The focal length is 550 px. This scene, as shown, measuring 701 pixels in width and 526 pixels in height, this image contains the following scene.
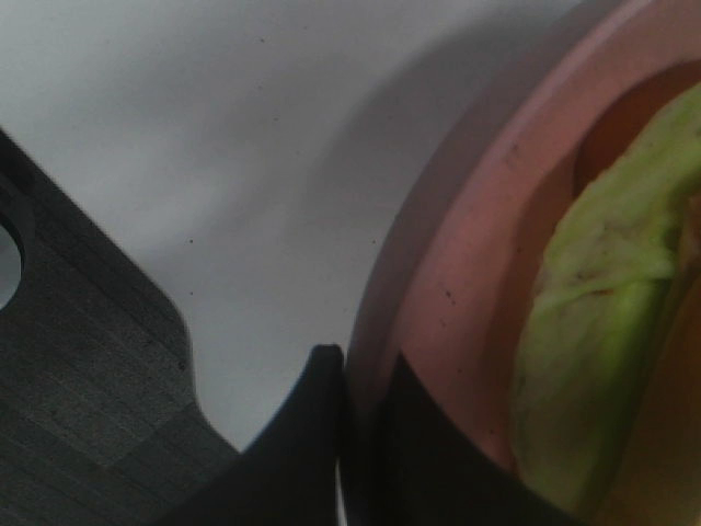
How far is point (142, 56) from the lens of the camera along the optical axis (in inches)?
6.97

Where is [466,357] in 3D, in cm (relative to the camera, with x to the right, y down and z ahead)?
(2.7, 2.6, 12.6)

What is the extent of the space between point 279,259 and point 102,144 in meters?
0.077

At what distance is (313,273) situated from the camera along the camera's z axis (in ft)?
0.754

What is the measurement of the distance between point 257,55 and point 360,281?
0.103 metres

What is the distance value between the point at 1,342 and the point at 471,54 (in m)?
1.055

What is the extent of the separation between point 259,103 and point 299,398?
131mm

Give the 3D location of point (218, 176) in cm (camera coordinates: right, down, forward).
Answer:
(-4.8, -2.4, 20.0)

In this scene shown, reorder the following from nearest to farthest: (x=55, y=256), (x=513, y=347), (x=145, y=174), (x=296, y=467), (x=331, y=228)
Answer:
(x=296, y=467) → (x=513, y=347) → (x=145, y=174) → (x=331, y=228) → (x=55, y=256)

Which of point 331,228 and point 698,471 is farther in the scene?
point 331,228

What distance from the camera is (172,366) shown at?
1159mm

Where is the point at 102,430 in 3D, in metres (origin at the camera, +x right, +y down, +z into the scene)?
(-0.513, 0.389, 1.146)

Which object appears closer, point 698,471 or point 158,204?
point 698,471

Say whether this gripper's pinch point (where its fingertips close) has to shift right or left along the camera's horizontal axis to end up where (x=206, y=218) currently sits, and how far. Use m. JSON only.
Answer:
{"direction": "left", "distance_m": 0.054}

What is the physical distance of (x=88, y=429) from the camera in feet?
3.715

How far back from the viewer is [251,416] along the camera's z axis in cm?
24.5

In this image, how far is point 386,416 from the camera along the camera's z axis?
88 millimetres

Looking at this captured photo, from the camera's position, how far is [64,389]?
1080mm

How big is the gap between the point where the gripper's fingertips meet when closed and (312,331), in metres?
0.121

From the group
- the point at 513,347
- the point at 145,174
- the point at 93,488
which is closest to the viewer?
the point at 513,347

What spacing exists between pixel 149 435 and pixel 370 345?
1251 millimetres

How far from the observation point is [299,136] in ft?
0.675

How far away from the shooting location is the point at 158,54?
0.585 feet

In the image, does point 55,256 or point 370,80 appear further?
point 55,256

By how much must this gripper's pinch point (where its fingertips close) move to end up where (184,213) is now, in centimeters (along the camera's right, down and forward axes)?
(-6.1, -4.2, 8.0)

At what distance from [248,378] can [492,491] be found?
0.183 metres

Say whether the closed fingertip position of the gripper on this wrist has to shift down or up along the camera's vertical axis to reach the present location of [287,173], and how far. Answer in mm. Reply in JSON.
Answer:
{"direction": "up", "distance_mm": 58}
